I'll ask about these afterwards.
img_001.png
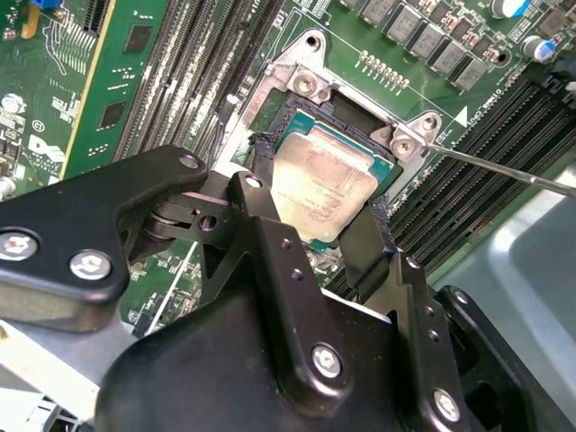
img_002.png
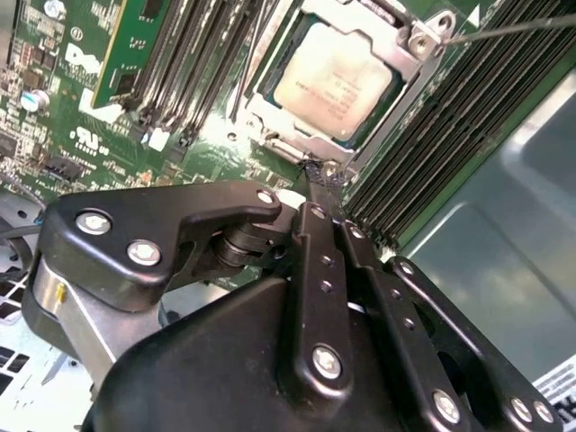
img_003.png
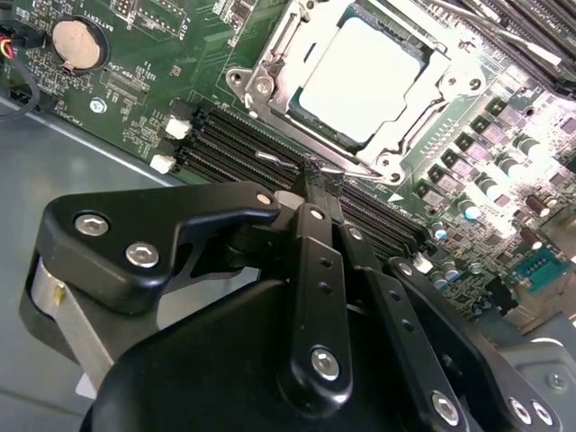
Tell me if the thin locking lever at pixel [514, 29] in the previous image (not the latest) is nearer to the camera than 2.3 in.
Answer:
No
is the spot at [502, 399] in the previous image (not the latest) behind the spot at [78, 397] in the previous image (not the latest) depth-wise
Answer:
No
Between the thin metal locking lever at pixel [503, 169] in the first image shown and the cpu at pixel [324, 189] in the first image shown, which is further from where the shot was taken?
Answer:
The cpu is more distant.
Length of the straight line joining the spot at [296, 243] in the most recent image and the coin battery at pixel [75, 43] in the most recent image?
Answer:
My estimate is 5 in.
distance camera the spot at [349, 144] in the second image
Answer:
7 in, roughly.
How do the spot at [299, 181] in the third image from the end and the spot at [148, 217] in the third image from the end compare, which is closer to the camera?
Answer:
Pretty sure it's the spot at [148, 217] in the third image from the end.
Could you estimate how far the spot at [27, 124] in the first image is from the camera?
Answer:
Estimated at 6 in.
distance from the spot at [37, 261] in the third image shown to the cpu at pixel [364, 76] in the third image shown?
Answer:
Roughly 5 in.
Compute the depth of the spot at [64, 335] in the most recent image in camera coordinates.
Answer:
3 in or so.
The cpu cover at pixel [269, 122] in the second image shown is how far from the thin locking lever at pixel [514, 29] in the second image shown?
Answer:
Roughly 4 in.
